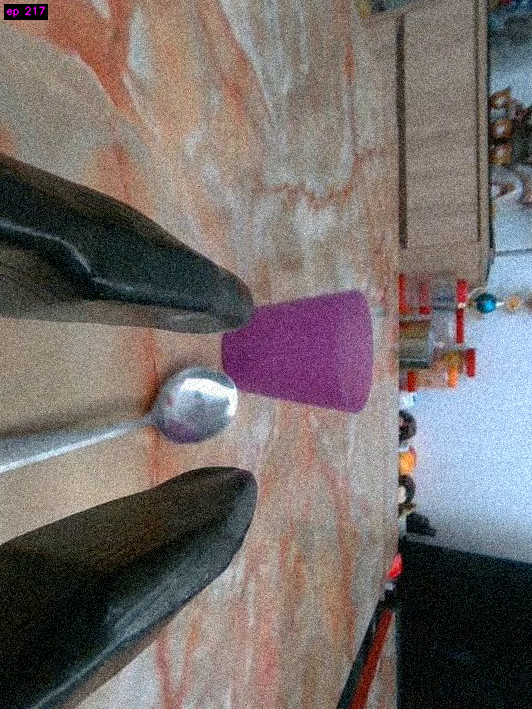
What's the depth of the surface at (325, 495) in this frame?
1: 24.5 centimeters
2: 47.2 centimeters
2
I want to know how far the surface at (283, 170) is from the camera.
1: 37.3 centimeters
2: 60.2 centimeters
1
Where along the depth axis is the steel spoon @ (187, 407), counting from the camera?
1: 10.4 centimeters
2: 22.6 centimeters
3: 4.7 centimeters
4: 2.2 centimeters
2
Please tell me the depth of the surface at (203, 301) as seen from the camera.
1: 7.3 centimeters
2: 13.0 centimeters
1
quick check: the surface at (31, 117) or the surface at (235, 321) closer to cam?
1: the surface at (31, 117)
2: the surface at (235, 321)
2
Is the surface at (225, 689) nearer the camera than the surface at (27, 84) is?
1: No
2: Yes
1
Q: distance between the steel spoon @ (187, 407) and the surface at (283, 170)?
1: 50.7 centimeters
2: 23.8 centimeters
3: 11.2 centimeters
2
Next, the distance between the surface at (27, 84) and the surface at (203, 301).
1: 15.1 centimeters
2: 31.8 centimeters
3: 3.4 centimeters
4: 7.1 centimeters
1
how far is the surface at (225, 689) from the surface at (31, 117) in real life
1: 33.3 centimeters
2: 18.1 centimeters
1
